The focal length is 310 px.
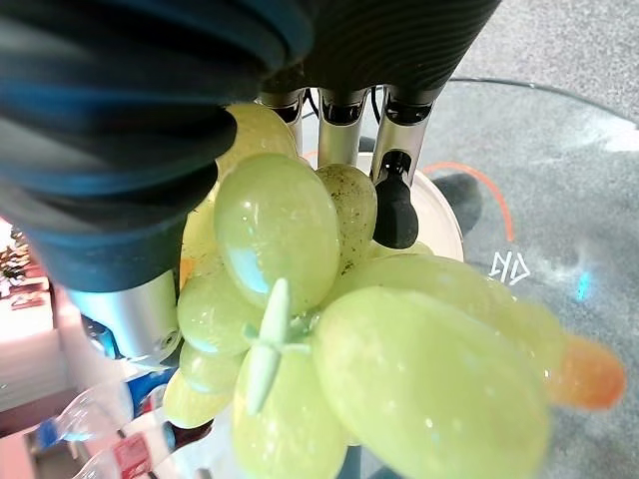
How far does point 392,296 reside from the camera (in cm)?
8.0

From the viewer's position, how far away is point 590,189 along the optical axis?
0.23m

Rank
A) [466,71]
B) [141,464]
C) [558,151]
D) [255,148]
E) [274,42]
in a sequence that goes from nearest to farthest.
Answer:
[274,42] → [255,148] → [558,151] → [466,71] → [141,464]

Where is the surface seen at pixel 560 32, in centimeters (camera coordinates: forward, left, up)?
(24.0, -19.6, 17.4)

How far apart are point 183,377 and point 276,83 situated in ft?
0.32

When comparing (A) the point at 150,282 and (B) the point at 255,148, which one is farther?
(B) the point at 255,148

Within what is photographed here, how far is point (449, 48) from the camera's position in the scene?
7.8 centimetres

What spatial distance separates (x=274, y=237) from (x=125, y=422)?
1.515 ft

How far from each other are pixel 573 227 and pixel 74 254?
0.973 ft

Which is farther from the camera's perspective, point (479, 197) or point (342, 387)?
point (479, 197)

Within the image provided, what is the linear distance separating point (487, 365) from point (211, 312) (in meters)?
0.07

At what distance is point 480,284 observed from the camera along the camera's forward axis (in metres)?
0.09

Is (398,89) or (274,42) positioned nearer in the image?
(274,42)

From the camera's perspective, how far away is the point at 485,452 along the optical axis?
63mm

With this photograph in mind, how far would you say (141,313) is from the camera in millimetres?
71

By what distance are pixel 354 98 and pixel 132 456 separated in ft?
1.82

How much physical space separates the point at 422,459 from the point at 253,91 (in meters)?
0.08

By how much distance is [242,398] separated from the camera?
0.08 meters

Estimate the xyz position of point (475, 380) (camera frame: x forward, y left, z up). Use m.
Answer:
(0.066, -0.035, -0.025)

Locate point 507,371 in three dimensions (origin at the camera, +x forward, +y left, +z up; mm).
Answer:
(69, -44, -25)

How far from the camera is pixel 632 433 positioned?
0.728 feet

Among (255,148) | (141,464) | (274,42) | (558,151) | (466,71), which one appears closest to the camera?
(274,42)

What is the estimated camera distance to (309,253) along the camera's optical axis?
0.247 feet
